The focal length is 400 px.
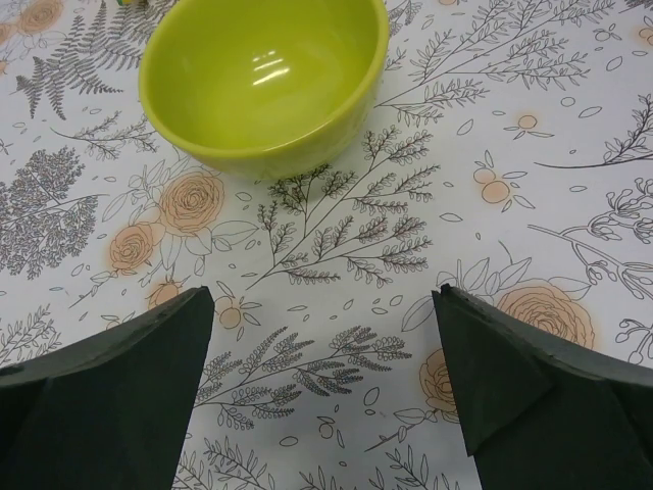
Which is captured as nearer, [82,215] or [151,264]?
[151,264]

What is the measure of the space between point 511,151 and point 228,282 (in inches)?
5.93

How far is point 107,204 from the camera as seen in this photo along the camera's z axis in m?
0.228

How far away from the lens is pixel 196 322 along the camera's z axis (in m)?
0.134

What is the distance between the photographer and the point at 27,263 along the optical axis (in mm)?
225

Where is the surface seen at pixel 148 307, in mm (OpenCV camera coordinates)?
(-90, 29, 199)

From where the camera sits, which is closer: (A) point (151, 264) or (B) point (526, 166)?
(B) point (526, 166)

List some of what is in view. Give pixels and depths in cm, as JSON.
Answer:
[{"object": "green bowl", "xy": [265, 78], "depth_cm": 20.5}, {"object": "table", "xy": [321, 337], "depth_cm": 17.6}]

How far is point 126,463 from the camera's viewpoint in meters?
0.090

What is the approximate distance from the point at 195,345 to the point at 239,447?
0.062m

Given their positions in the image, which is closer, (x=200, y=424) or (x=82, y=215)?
(x=200, y=424)

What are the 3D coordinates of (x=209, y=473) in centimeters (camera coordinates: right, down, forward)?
(-4.9, 9.3, 16.5)

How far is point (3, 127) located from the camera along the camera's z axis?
0.891 ft

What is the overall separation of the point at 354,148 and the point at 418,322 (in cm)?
9.5

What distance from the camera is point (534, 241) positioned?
6.77 inches

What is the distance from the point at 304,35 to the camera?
19.8 centimetres

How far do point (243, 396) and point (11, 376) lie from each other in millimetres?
113

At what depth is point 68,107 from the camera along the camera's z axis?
26.5cm
